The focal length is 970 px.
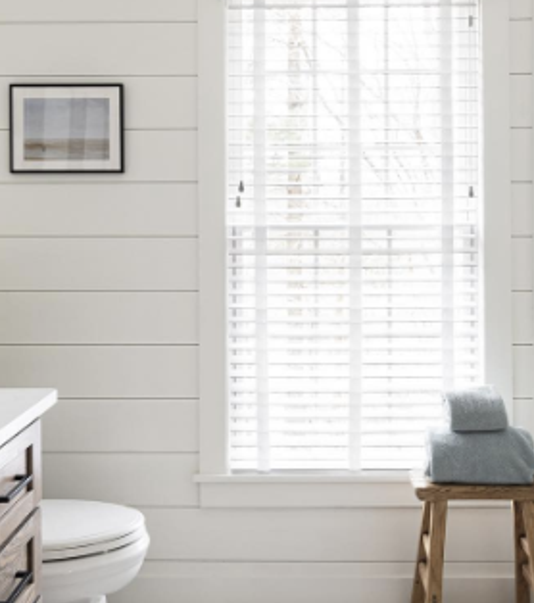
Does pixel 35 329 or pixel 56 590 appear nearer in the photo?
pixel 56 590

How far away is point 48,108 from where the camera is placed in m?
3.05

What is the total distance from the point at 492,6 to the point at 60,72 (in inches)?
54.3

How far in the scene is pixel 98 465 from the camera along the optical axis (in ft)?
10.2

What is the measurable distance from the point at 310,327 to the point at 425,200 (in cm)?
55

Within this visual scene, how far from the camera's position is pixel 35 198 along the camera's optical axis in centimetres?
307

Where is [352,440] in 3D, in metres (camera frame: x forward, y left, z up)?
(3.13, -0.27, -0.45)

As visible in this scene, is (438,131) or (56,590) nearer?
(56,590)

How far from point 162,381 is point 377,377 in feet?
2.26

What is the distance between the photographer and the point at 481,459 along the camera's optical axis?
274 centimetres

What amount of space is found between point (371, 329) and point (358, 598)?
87 centimetres

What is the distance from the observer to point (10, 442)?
1.77 metres

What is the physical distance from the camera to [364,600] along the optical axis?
3.15 meters

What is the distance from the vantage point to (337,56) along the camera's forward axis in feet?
10.2

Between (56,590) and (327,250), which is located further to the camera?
(327,250)

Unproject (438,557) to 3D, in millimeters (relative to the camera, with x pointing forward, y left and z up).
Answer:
(2729, -475, -714)

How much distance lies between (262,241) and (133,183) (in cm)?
45

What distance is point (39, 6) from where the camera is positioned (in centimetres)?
305

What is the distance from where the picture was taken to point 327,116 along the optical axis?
3100 millimetres

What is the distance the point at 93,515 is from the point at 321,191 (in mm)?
1252

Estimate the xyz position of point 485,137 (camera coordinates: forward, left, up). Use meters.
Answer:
(3.11, -0.68, 0.52)
